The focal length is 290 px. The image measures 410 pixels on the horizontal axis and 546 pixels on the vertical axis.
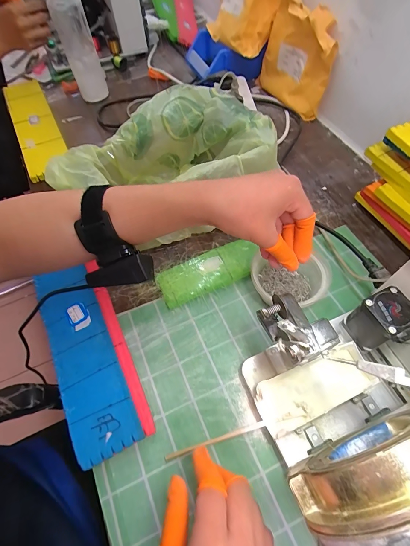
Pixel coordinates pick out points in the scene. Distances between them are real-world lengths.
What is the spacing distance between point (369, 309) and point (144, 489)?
0.978 feet

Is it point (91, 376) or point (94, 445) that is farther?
point (91, 376)

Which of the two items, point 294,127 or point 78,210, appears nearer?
point 78,210

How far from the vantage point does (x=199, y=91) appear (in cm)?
48.0

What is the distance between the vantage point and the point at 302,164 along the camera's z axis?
1.819 feet

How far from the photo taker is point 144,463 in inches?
12.39

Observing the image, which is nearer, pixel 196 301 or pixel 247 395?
pixel 247 395

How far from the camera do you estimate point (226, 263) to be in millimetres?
425

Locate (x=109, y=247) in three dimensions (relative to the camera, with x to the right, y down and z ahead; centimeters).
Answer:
(-9.9, -2.7, 30.0)

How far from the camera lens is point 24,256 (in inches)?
11.40

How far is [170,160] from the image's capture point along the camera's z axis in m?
0.503

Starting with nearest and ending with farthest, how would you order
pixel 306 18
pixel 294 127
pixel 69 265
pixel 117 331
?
pixel 69 265 → pixel 117 331 → pixel 306 18 → pixel 294 127

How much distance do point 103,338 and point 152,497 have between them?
18.1 cm

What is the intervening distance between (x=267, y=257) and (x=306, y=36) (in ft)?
1.650

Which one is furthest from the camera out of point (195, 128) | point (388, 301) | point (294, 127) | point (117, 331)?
point (294, 127)

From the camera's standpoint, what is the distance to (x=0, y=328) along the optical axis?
4.079 feet

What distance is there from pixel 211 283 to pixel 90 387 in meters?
0.203

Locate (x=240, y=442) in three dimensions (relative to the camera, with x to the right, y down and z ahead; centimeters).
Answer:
(3.9, 19.0, 32.2)

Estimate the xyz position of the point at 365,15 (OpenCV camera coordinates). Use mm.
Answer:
(263, -422, 470)

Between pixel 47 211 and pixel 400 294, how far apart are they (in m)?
0.359

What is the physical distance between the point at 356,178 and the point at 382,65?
0.578 ft

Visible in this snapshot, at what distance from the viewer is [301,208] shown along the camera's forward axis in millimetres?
296

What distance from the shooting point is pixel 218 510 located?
0.212m
